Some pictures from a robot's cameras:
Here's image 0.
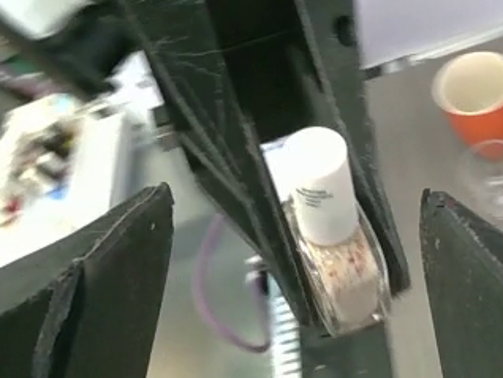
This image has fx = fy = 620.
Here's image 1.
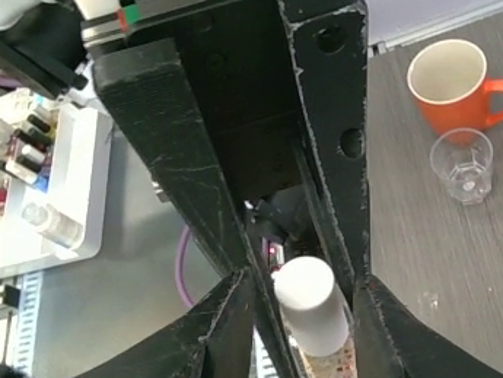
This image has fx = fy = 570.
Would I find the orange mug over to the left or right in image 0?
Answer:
right
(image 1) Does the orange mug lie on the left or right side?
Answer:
right
